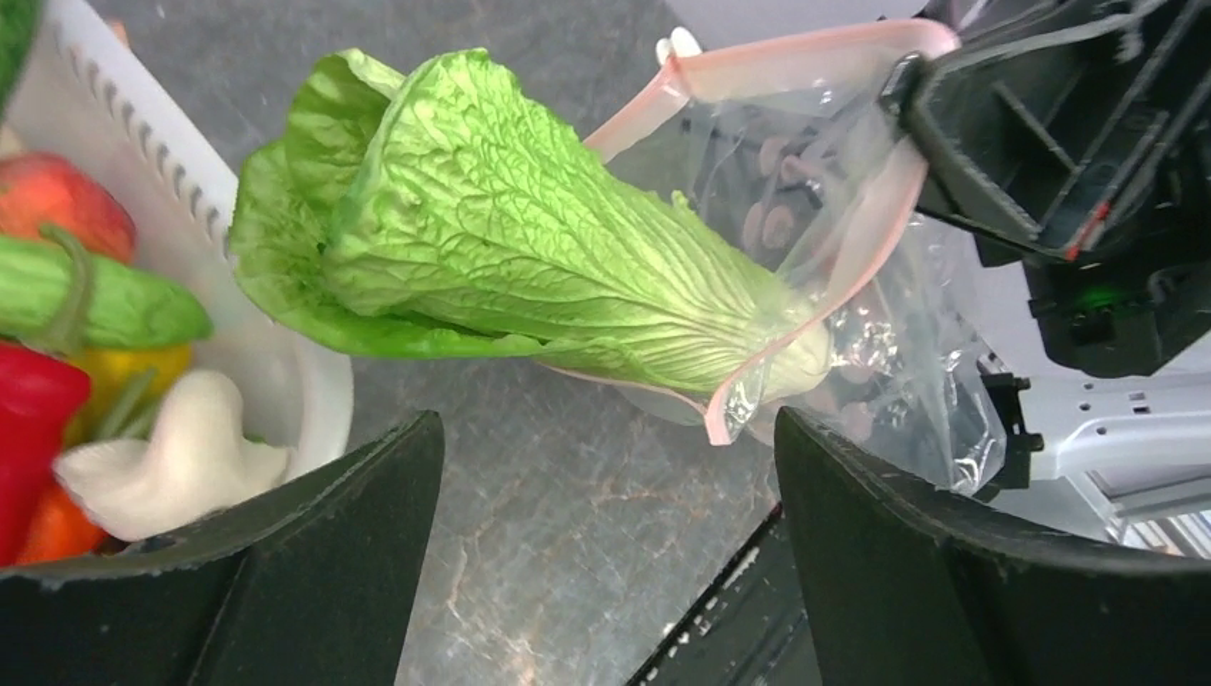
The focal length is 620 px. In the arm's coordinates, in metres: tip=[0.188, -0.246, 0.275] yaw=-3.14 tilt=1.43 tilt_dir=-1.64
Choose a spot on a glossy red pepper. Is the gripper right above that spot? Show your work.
Glossy red pepper: at (43, 385)
Going straight down, the gripper lands at: (411, 586)
Offset right in the picture ≈ -0.161 m
Offset up in the picture ≈ 0.043 m
Picture right, in the arm's axes = (cos(yaw), sin(yaw)) = (cos(-3.14), sin(-3.14)) = (-1.000, -0.002)
Picture up, in the arm's axes = (-sin(yaw), cos(yaw)) = (0.002, -1.000)
Move = offset right × picture right + offset up × picture up = -0.161 × (-1.000, -0.002) + 0.043 × (0.002, -1.000) = (0.161, -0.043) m
New position = tip + move = (0.188, -0.246) + (0.161, -0.043) = (0.349, -0.289) m
Distance to move = √(0.161² + (-0.043)²) = 0.167 m
Lined up (within 0.02 m)? 0.167 ≥ 0.02, so no
